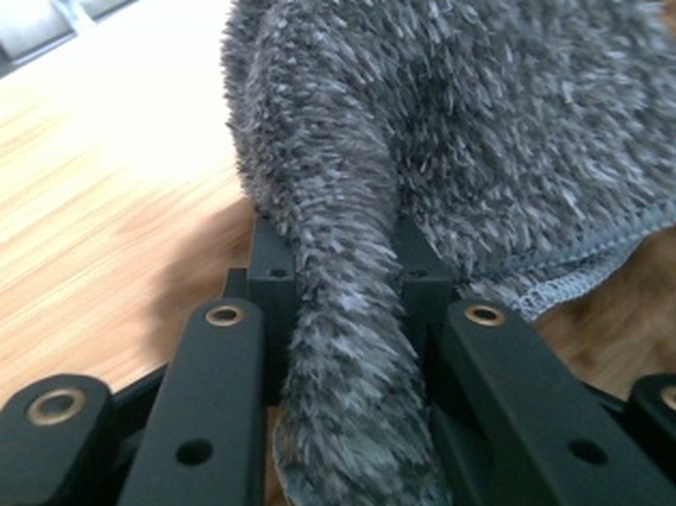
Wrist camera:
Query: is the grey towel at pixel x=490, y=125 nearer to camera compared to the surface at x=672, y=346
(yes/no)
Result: yes
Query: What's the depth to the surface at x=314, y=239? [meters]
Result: about 0.090 m
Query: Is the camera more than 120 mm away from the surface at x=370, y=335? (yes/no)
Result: no
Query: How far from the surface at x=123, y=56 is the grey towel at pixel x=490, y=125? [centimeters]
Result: about 33.2 cm
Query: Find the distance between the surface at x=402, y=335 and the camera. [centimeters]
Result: about 8.3 cm
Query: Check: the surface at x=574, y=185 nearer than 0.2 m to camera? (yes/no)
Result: yes
